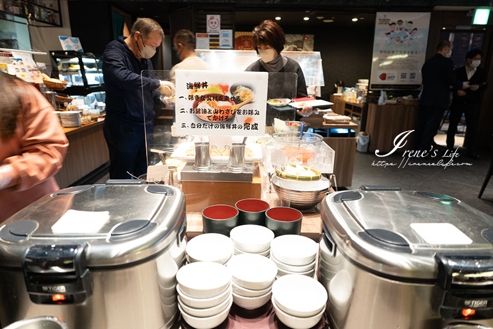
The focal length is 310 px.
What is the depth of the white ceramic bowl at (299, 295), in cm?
80.5
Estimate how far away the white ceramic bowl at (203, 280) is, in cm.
80.3
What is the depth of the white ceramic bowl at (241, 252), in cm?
96.8
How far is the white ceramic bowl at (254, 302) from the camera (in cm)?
82.5
